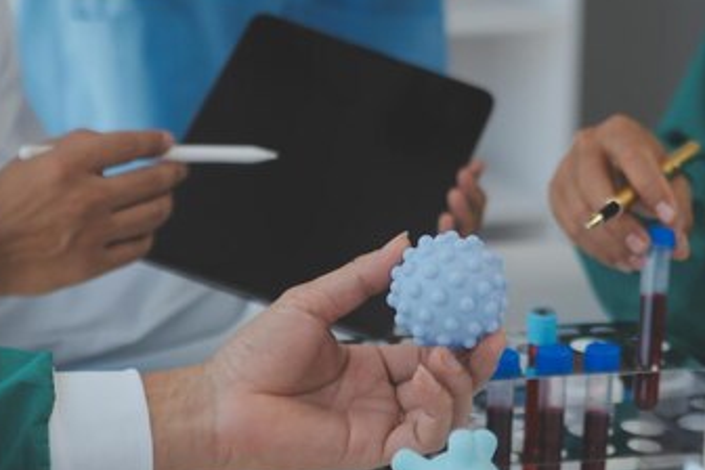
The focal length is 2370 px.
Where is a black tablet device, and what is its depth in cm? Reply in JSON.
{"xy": [322, 168], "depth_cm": 158.2}
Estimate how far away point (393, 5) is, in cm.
196.1
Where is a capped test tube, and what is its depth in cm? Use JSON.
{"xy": [550, 429], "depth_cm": 135.9}
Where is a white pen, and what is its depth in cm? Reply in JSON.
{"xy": [185, 154], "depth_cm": 152.7}
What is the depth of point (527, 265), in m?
1.855
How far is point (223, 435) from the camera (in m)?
1.257
